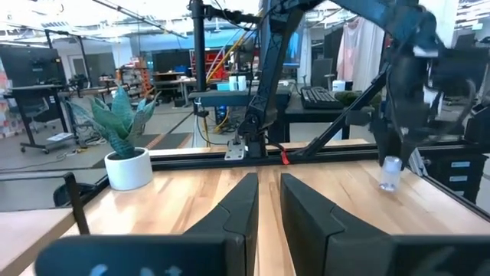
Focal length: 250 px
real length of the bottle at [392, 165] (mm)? 74
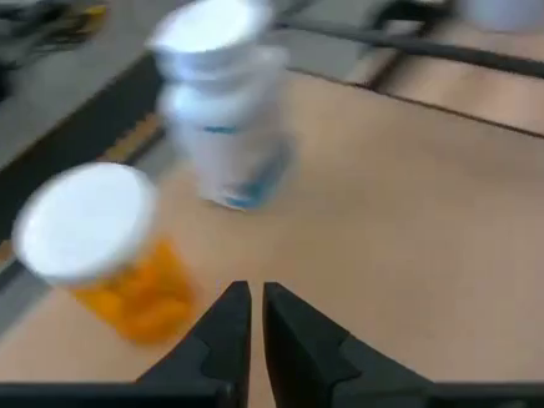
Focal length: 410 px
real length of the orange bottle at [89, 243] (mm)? 76
